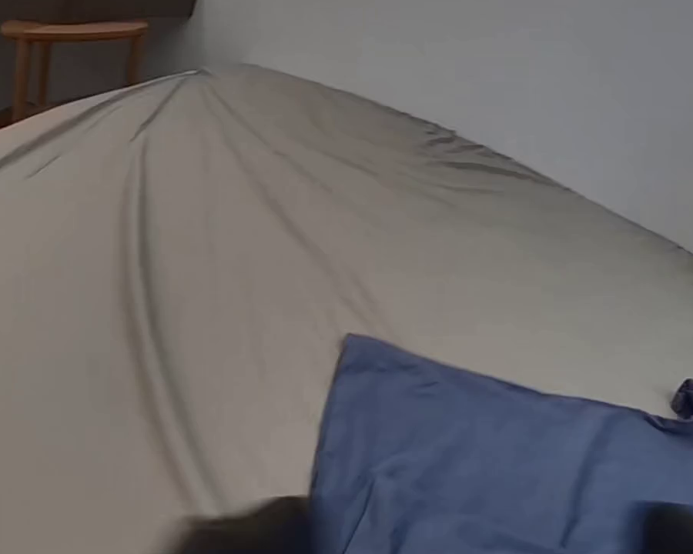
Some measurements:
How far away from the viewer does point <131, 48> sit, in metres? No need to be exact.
1.07 metres
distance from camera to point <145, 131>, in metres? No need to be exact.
0.73 metres
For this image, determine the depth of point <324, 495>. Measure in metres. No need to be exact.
0.29 metres
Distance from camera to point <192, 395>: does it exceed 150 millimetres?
yes
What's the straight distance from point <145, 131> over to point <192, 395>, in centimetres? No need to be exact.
58 centimetres
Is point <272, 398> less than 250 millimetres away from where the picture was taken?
no
